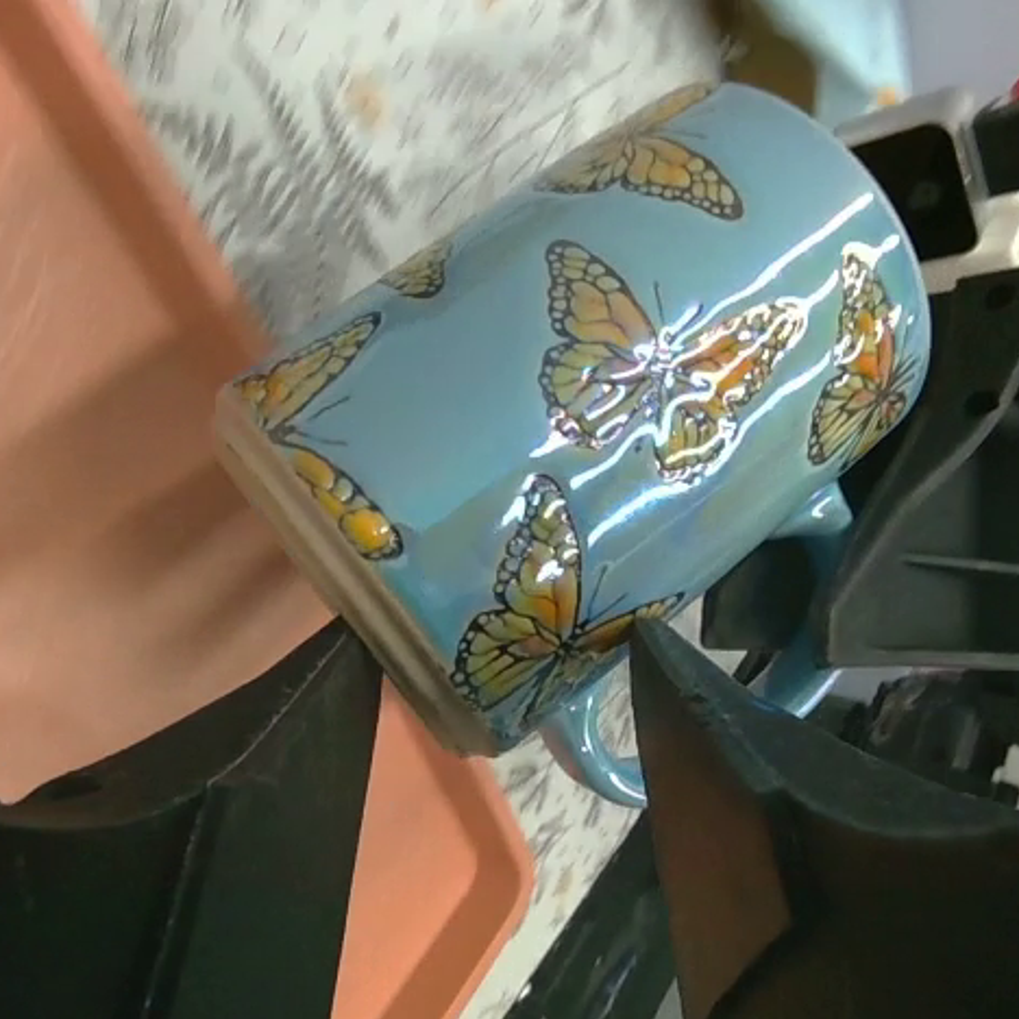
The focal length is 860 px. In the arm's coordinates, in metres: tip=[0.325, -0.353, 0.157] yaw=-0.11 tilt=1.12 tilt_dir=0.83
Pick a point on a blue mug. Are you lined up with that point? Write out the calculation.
Blue mug: at (623, 382)
Where the gripper would land, going straight down: (504, 633)
Offset right in the image ≈ -0.001 m
Offset up in the image ≈ 0.042 m
Image right, in the arm's axes = (cos(yaw), sin(yaw)) = (cos(-0.11), sin(-0.11)) = (0.994, -0.110)
Image up, in the arm's axes = (-sin(yaw), cos(yaw)) = (0.110, 0.994)
Move = offset right × image right + offset up × image up = -0.001 × (0.994, -0.110) + 0.042 × (0.110, 0.994) = (0.004, 0.042) m
Target = tip + move = (0.325, -0.353) + (0.004, 0.042) = (0.329, -0.311) m
Distance to move = √(0.004² + 0.042²) = 0.042 m
Lined up (within 0.02 m)? 0.042 ≥ 0.02, so no
